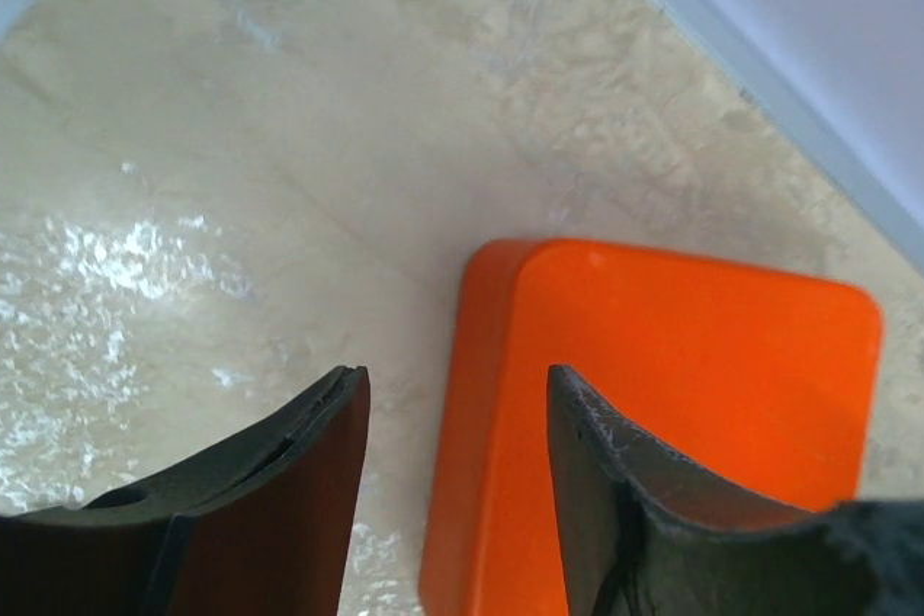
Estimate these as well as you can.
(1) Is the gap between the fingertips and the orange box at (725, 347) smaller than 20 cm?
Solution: yep
